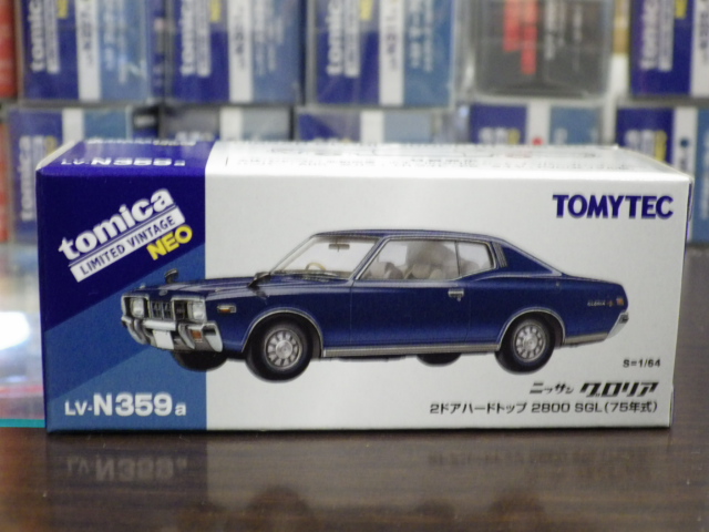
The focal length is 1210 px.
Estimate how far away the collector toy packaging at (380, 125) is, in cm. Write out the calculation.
Edges: (294, 124), (466, 125)
Real size ≈ 6.0 cm
Size in pixels = sqrt((466 - 294)^2 + (125 - 124)^2) = 172 px
Distance = focal length * real size / size in pixels = 1210 * 6.0 / 172 = 42.2 cm
